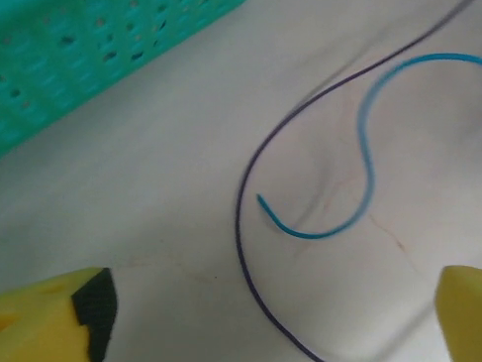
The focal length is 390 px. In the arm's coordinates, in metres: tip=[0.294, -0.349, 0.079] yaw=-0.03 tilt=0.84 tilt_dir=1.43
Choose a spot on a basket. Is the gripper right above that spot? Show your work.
Basket: pixel (101, 34)
Going straight down, the gripper lands at: (257, 290)
Offset right in the image ~ -0.051 m
Offset up in the image ~ 0.071 m
Image right, in the arm's axes = (cos(yaw), sin(yaw)) = (cos(-0.03), sin(-0.03)) = (1.000, -0.030)
Image up, in the arm's axes = (-sin(yaw), cos(yaw)) = (0.030, 1.000)
Move = offset right * image right + offset up * image up = -0.051 * (1.000, -0.030) + 0.071 * (0.030, 1.000) = (-0.049, 0.073) m
Goal = tip + move = (0.294, -0.349) + (-0.049, 0.073) = (0.245, -0.276) m
Length of the move = sqrt((-0.049)**2 + 0.073**2) = 0.088 m
Lined up (within 0.02 m)? 0.088 >= 0.02, so no
